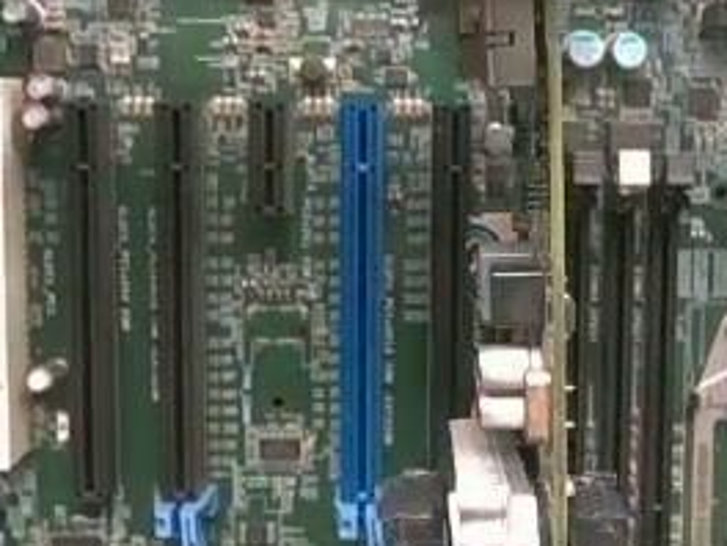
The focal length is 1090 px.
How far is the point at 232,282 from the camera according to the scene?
0.253 metres

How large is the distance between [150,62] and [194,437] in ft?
0.279

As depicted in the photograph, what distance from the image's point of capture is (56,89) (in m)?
0.242

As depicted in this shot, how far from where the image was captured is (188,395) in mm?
247

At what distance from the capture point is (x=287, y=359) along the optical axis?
255 millimetres

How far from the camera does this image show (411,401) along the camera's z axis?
255mm

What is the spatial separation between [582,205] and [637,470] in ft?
0.213

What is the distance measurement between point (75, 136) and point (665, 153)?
13.3cm

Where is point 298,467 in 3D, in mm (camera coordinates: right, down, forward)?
(-15, 45, 259)

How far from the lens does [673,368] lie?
9.75 inches

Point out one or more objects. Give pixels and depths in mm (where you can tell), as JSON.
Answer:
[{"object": "gpu", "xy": [524, 304]}, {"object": "motherboard", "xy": [251, 335], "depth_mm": 255}]

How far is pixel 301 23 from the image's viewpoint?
244 mm

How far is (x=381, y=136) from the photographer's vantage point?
241 millimetres

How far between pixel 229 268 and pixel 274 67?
0.047 m

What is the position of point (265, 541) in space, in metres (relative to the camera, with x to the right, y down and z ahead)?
(-0.022, 0.062, 0.260)
